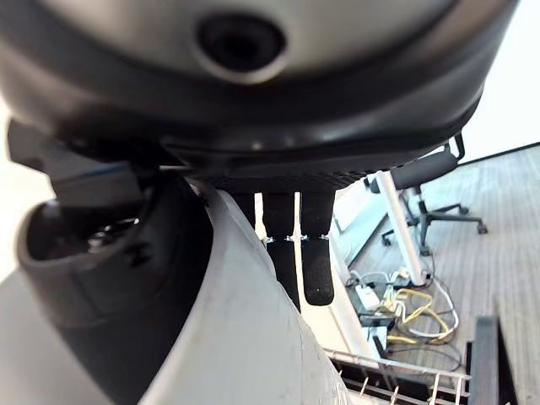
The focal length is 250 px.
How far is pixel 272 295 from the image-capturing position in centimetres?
7.2

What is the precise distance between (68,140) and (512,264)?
60.06 inches

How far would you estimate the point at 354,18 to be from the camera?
4.0 cm

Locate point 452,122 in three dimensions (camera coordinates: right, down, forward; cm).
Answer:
(4.4, -2.2, 6.1)

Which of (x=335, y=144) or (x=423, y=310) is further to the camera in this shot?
(x=423, y=310)

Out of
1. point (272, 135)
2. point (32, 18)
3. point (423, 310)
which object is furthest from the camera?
point (423, 310)

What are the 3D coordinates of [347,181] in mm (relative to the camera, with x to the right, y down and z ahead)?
(31, -12, 99)

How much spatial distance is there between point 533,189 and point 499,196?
0.165 m

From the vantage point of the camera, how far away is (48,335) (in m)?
0.097

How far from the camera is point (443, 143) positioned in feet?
0.218

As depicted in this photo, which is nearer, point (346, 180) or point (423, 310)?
point (346, 180)

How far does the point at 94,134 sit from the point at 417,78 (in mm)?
65

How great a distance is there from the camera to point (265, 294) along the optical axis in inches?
2.73

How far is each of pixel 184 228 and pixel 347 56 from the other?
0.051 meters

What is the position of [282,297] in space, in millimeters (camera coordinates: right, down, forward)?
(4, 26, 77)

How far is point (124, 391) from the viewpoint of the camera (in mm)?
55

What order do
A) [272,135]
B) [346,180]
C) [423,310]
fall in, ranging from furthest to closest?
[423,310] → [346,180] → [272,135]

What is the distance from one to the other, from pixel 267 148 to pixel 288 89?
0.050 feet

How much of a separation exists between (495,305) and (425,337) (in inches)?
11.55

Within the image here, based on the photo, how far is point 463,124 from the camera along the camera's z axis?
0.212ft

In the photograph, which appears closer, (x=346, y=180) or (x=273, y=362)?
(x=273, y=362)

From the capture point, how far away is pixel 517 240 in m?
1.194

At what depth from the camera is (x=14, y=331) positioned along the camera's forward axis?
9.3 centimetres
